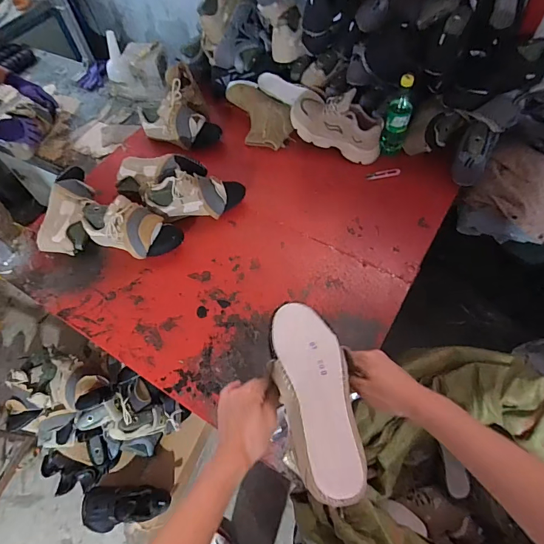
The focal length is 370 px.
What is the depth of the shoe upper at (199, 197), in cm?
99.8
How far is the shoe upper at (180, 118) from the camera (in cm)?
112.9
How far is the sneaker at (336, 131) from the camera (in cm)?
108.7
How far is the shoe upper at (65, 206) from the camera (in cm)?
102.9
